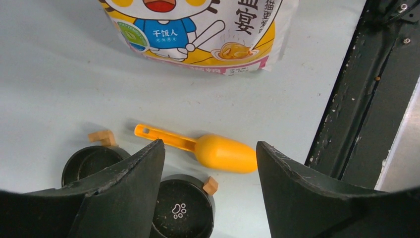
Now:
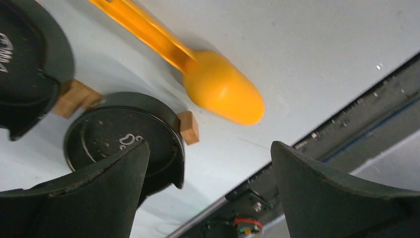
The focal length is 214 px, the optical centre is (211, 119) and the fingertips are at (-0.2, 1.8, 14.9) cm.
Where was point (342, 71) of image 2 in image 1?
[295, 108]
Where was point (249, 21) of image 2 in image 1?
[219, 109]
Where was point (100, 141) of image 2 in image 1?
[160, 216]
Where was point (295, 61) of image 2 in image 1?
[260, 117]
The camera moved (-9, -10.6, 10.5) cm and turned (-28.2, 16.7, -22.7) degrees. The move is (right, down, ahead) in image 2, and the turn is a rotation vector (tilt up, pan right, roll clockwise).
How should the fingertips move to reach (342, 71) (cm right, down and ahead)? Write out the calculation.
Match in image 1: (295, 108)
Lens distortion: small
Without the rotation = (295, 108) rotated by (28.2, -16.7, 22.7) degrees = (254, 23)
Shift in x = 254 − 342 = -88 px
Pixels from centre = 254 − 211 = 43 px
Depth = (focal length × move right − pixels from centre × move ahead) ÷ shift = (214 × (-9) − 43 × 10.5) ÷ (-88) = (-1926 − 451.5) ÷ (-88) = -2377.5 ÷ (-88) = 27.0 cm
Right of the camera ≈ 16.8 cm
Down from the camera ≈ -6.2 cm
From the fingertips = (right, down, depth) − fingertips = (16.8, -6.2, 27.0) − (-0.2, 1.8, 14.9) = (17.0, -8.0, 12.1) cm
Would closing now pinch that exact spot? no
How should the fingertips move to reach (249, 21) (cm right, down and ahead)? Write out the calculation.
Match in image 1: (219, 109)
Lens distortion: small
Without the rotation = (219, 109) rotated by (28.2, -16.7, 22.7) degrees = (180, -18)
Shift in x = 180 − 249 = -69 px
Pixels from centre = 180 − 211 = -31 px
Depth = (focal length × move right − pixels from centre × move ahead) ÷ shift = (214 × (-9) − (-31) × 10.5) ÷ (-69) = (-1926 − (-325.5)) ÷ (-69) = -1600.5 ÷ (-69) = 23.2 cm
Right of the camera ≈ 4.2 cm
Down from the camera ≈ -10.8 cm
From the fingertips = (right, down, depth) − fingertips = (4.2, -10.8, 23.2) − (-0.2, 1.8, 14.9) = (4.4, -12.6, 8.3) cm
Would closing now pinch that exact spot? no
